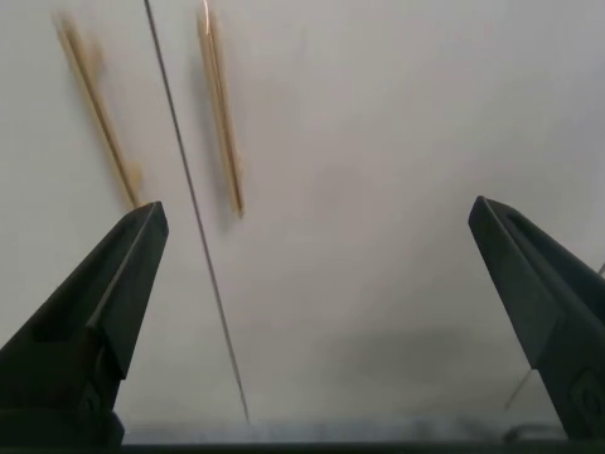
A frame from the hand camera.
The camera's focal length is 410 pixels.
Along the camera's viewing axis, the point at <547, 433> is 728 millimeters out.
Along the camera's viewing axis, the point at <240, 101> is 278 millimeters out.
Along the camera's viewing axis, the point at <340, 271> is 404 millimeters out.
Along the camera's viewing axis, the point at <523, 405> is 643 millimeters out.
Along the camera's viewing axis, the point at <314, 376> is 548 millimeters out.
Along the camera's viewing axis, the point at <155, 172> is 312 millimeters out.
